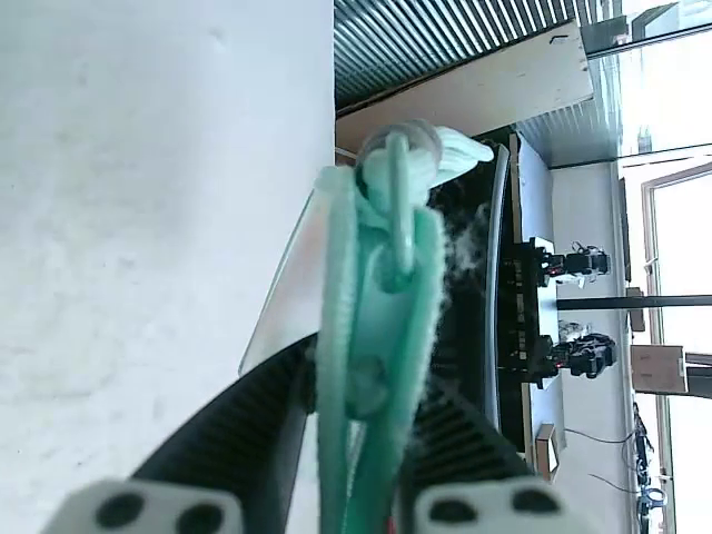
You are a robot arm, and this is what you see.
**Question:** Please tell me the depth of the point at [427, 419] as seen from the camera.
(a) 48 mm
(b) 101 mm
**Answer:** (b) 101 mm

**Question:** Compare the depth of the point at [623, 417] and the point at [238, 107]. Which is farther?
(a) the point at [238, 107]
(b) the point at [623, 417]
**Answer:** (b) the point at [623, 417]

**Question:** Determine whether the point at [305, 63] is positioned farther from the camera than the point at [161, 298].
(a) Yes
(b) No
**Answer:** (a) Yes

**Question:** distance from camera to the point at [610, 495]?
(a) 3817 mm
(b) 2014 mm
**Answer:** (b) 2014 mm

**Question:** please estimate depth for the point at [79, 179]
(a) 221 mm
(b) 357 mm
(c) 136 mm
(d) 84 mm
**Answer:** (b) 357 mm

